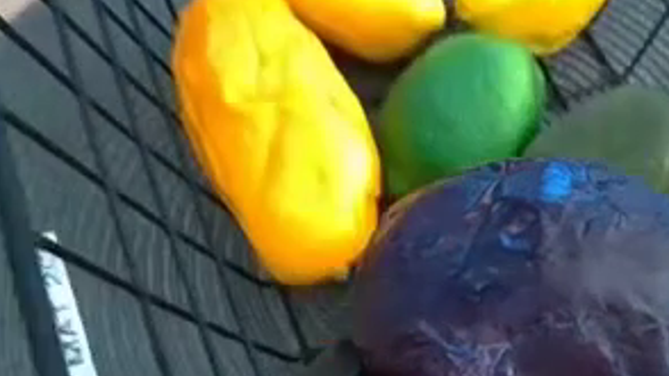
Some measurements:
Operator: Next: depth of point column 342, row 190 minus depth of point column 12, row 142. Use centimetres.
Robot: -7.1 centimeters.
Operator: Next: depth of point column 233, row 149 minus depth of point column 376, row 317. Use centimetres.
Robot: 14.3 centimeters.
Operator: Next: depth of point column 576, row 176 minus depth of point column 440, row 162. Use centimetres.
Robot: -13.9 centimeters.
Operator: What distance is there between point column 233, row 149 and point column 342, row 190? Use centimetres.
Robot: 3.6 centimeters.
